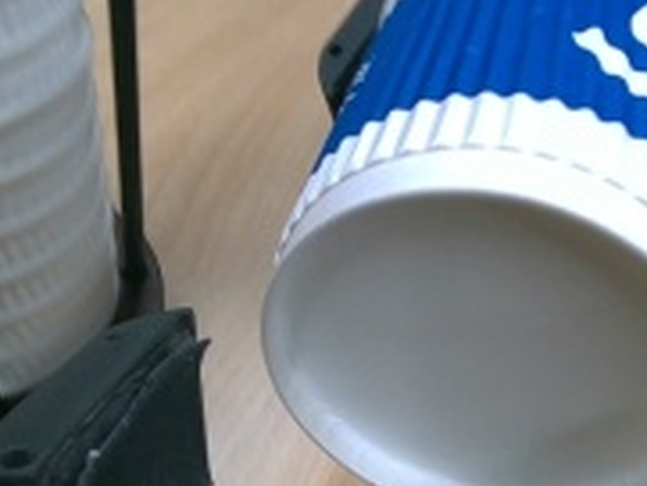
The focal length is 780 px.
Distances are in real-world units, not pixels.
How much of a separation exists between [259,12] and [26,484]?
381mm

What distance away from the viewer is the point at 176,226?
30.0cm

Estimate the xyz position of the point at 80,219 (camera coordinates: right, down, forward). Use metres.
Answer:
(-0.062, -0.006, 0.210)

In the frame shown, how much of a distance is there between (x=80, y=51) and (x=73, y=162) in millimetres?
27

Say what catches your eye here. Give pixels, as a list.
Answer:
- cup (530,237)

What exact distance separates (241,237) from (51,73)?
13.0 centimetres

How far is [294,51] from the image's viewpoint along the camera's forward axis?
400mm

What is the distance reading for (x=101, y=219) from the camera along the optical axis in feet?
0.736

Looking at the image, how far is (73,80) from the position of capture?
18.7cm

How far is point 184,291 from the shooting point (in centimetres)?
27.8

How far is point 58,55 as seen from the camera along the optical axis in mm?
178

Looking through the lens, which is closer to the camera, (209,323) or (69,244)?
(69,244)

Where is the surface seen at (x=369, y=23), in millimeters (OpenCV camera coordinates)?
(10, -46, 166)

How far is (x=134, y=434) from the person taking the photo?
0.259ft

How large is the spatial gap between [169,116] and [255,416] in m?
0.156

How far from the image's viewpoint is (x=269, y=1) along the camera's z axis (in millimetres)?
430

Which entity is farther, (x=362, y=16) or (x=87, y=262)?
(x=87, y=262)

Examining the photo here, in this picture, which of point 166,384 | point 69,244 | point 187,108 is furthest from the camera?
point 187,108
